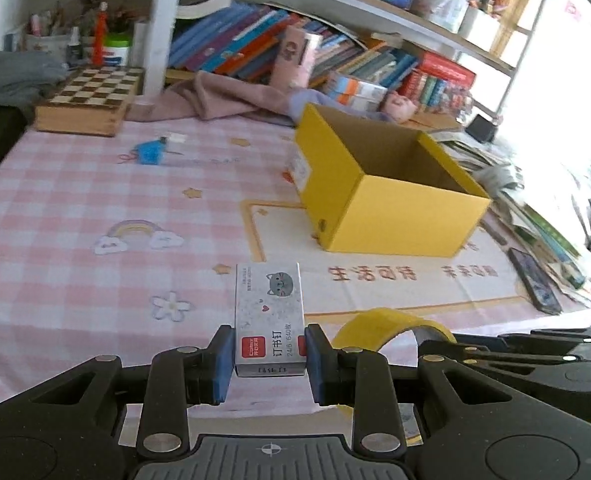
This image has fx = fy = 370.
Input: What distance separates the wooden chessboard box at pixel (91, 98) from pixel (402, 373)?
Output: ~642 mm
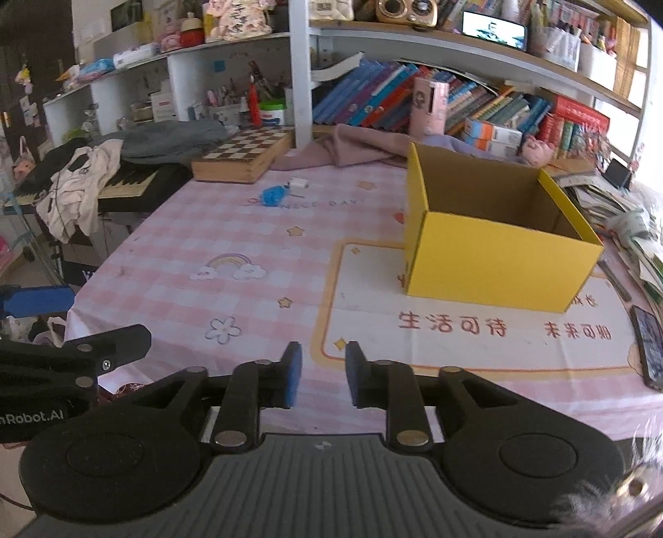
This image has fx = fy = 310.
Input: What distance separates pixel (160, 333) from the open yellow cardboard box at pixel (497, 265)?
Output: ~394 mm
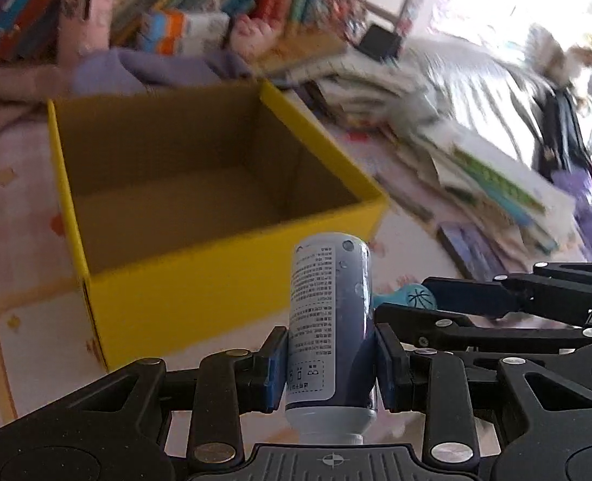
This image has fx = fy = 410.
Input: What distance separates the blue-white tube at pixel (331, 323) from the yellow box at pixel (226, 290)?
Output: ~163 mm
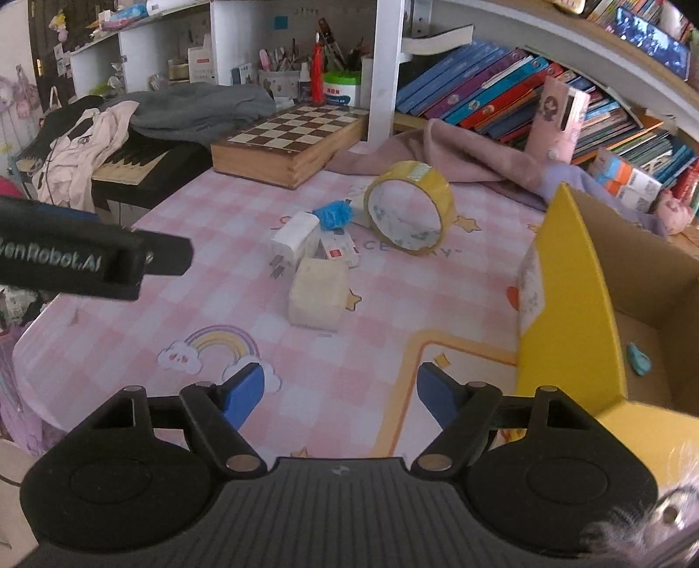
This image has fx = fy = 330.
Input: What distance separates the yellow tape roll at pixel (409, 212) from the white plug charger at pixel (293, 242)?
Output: ~179 mm
